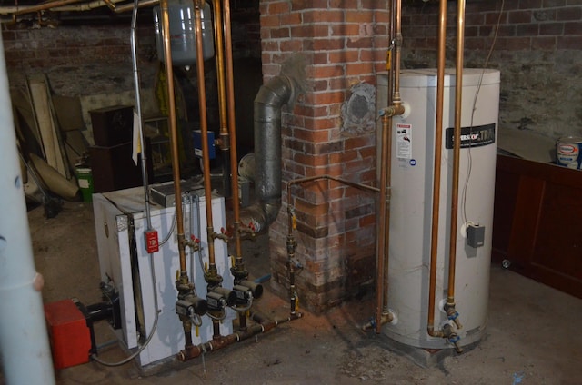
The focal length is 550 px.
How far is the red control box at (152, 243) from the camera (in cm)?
222.1
